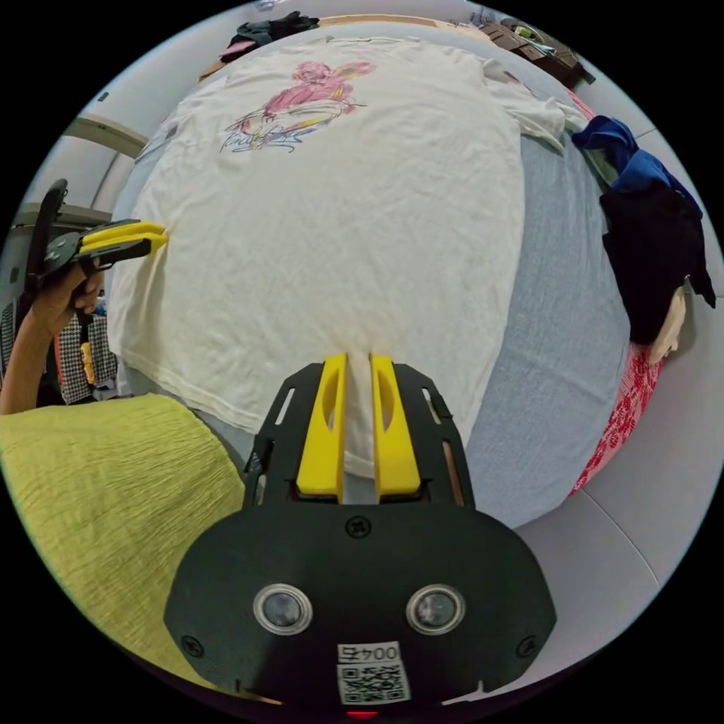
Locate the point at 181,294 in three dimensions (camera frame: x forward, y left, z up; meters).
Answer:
(0.201, 0.236, 0.094)

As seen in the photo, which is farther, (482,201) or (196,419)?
(196,419)

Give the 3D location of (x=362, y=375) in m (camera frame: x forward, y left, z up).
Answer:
(0.200, 0.002, -0.008)

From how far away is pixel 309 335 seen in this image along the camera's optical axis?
0.198m

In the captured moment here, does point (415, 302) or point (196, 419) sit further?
point (196, 419)

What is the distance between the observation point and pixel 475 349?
0.607 feet

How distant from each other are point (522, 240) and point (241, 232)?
1.007 feet

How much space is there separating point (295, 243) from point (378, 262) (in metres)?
0.086

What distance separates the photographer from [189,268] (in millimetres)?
194

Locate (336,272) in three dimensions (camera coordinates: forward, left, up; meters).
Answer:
(0.185, 0.026, 0.089)

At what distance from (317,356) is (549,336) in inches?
9.96

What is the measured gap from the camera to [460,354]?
188 mm

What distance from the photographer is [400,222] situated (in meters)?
0.171

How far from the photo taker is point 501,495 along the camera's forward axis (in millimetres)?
219

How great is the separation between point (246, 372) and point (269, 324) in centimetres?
6.0

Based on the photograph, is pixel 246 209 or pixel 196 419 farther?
pixel 196 419

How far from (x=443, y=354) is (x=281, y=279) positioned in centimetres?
17.4

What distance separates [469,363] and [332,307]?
141 millimetres

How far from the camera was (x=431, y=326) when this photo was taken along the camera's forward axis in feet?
0.611

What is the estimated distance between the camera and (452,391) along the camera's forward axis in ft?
0.639

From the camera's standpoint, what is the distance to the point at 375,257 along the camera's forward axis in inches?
7.06
